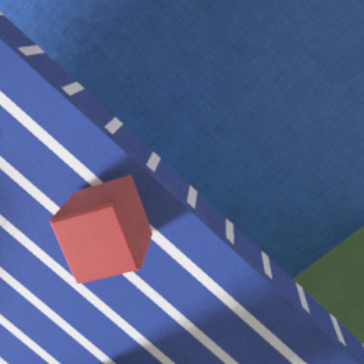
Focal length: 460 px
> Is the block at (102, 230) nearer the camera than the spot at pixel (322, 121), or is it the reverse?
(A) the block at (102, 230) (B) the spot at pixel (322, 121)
(A) the block at (102, 230)
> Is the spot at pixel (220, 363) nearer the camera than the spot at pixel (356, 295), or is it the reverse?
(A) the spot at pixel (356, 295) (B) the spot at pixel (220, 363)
(B) the spot at pixel (220, 363)
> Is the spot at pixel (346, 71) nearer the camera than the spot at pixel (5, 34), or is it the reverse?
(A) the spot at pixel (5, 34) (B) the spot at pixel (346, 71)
(A) the spot at pixel (5, 34)
